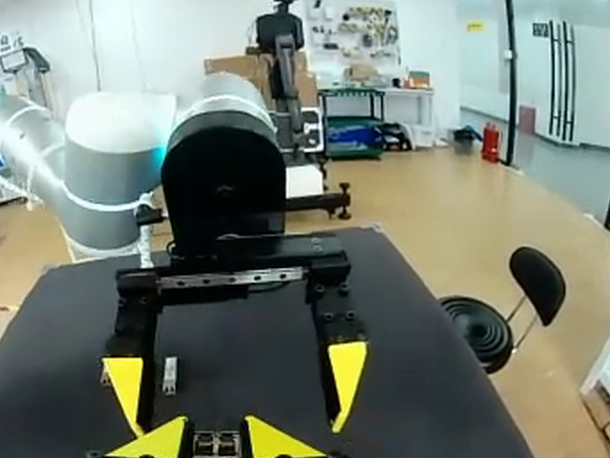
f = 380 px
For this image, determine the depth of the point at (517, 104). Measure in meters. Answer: About 3.563m.
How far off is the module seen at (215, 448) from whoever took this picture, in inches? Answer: About 3.8in.
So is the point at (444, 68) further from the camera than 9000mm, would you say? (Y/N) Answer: N.
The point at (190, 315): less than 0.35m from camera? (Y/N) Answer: N.
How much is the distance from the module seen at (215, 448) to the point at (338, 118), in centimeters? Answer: About 402.7cm.
